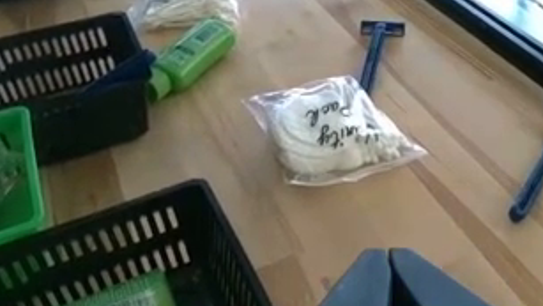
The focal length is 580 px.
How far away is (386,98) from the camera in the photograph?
0.437 meters

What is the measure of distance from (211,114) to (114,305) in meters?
0.193

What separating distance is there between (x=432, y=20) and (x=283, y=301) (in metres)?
0.331

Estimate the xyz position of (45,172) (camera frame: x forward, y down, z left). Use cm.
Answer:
(41.3, 1.4, 15.4)

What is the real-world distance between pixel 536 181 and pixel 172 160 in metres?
0.243

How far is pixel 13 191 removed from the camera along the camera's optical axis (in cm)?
37.4

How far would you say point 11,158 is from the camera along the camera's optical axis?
371 mm

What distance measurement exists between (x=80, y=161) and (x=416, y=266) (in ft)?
1.185

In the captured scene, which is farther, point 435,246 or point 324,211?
point 324,211

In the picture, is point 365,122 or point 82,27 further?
point 82,27

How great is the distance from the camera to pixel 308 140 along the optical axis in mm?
371

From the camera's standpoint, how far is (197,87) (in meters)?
0.473

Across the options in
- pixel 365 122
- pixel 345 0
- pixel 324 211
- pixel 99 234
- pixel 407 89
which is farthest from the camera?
pixel 345 0

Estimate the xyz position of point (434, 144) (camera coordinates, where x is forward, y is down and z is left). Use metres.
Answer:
(0.388, -0.006, -0.114)

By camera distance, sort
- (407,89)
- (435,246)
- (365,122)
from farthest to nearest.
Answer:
(407,89) → (365,122) → (435,246)

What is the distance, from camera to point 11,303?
295 millimetres

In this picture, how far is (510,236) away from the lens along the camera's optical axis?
0.319 metres

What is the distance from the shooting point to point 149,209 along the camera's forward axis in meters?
0.300

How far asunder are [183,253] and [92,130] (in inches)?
5.35

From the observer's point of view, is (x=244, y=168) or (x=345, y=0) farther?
(x=345, y=0)

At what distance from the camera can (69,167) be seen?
1.355ft

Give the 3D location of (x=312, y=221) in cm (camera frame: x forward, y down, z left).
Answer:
(34.7, 4.2, -2.6)

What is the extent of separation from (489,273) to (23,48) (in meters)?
0.373
